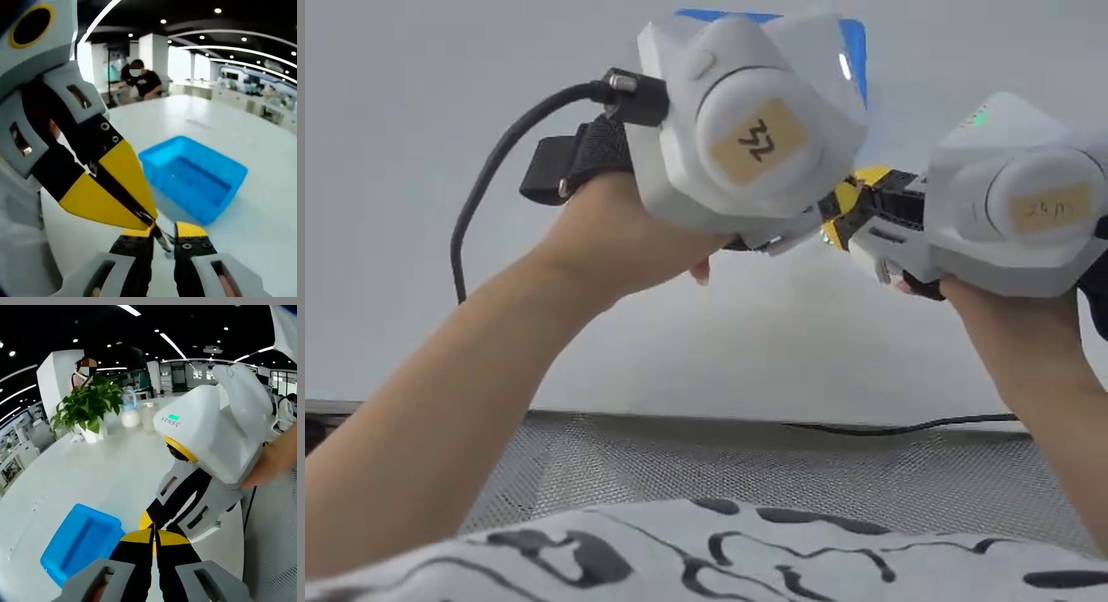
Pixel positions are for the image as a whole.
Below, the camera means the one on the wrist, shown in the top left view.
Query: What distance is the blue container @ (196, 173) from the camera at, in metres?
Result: 0.259 metres
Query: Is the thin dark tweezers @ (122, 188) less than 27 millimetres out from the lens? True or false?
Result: false
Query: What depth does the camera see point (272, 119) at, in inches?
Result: 103.7 inches
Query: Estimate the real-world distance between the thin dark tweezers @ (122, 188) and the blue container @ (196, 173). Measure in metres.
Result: 0.226 metres
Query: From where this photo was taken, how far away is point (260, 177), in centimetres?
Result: 22.9 centimetres
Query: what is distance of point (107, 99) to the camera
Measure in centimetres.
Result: 217.9 centimetres
